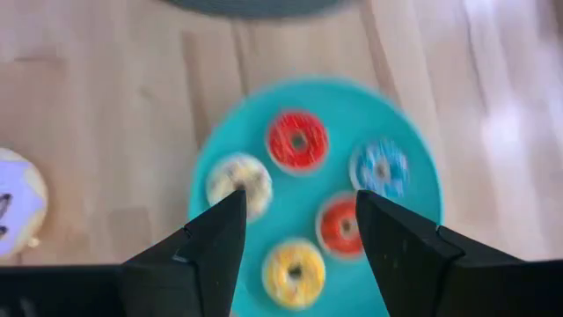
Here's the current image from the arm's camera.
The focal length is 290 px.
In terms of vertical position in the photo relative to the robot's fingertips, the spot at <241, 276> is further down.
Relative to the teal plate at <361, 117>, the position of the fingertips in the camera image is lower.
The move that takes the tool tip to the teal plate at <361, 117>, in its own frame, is 2 inches to the right, 0 inches up and 5 inches forward.
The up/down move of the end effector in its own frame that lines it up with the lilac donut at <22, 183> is 1 inch down.
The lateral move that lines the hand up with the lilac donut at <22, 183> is 7 inches to the left.
